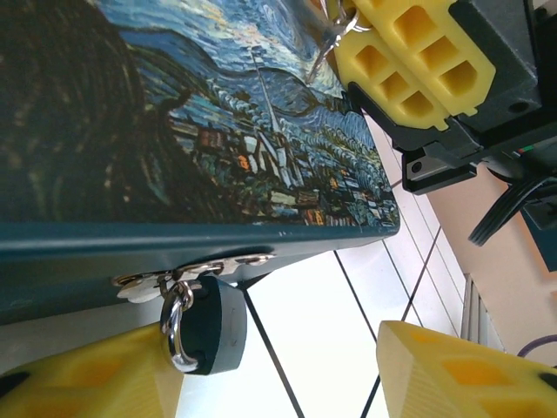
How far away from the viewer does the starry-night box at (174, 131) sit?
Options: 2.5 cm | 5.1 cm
5.1 cm
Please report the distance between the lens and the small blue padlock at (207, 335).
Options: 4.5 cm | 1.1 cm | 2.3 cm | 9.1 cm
9.1 cm
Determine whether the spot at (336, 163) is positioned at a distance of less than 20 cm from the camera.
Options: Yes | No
Yes
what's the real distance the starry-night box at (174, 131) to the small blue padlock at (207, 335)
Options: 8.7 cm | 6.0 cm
6.0 cm
